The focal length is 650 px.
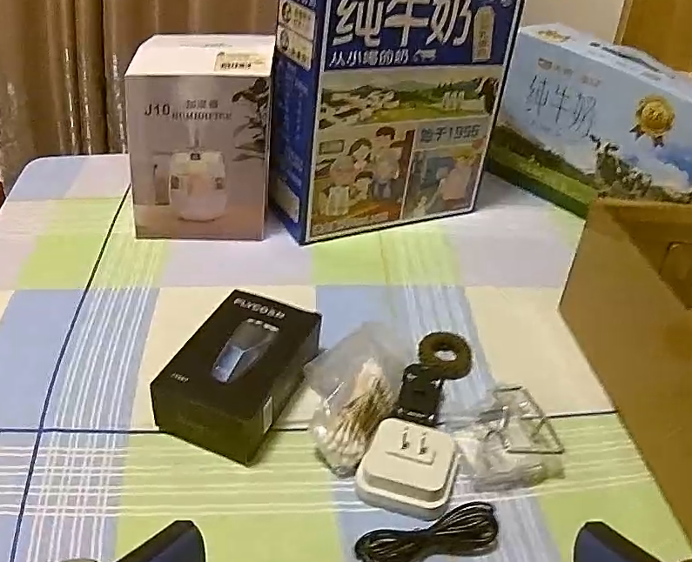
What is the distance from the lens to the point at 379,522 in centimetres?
40.8

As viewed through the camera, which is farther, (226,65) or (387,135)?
(387,135)

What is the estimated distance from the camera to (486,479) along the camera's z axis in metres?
0.439

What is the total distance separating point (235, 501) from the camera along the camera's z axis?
41.3 cm

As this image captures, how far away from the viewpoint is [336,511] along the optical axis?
41.3 centimetres

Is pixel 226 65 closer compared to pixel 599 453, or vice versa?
pixel 599 453

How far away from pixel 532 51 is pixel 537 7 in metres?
0.365

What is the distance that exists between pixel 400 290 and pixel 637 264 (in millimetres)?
228

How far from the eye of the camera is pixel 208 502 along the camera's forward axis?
0.409 meters

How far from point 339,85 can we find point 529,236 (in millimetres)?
293

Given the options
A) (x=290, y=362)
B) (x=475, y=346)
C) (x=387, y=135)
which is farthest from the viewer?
(x=387, y=135)

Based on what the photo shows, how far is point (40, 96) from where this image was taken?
4.974ft

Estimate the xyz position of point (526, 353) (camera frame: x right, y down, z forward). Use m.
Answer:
(0.160, 0.063, 0.560)

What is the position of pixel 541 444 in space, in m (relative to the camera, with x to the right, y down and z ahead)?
(0.149, 0.123, 0.467)

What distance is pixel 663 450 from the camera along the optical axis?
1.441ft

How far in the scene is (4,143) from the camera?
1.542 metres

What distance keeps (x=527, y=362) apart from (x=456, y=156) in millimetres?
250

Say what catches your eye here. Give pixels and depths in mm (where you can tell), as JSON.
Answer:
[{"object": "dark ring", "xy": [444, 347]}, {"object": "coiled black cable", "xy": [426, 540]}, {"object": "clear plastic case", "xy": [513, 425]}, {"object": "black product box", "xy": [239, 373], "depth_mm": 449}, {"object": "white plug adapter", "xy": [409, 473], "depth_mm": 411}, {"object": "open cardboard box", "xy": [661, 360], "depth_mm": 443}]
